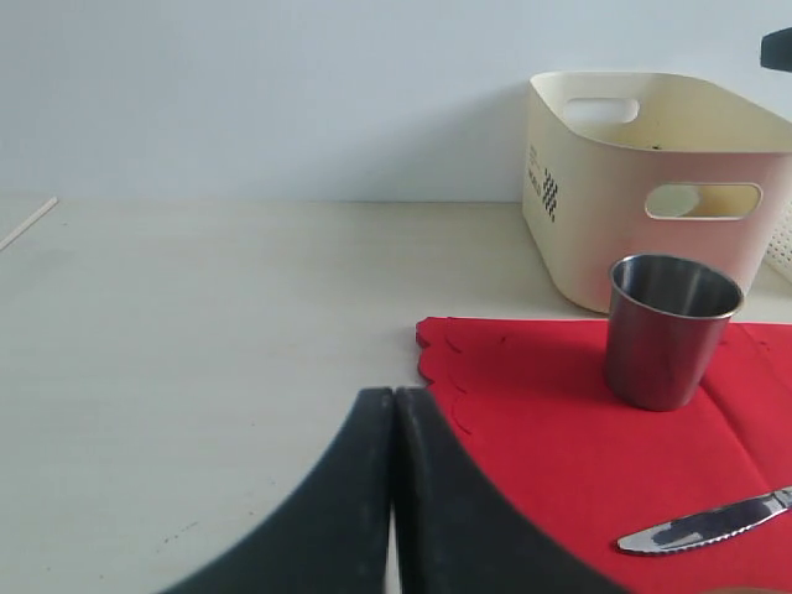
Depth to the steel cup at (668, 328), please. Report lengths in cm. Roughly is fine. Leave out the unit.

34

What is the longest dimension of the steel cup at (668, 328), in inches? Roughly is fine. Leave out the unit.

4

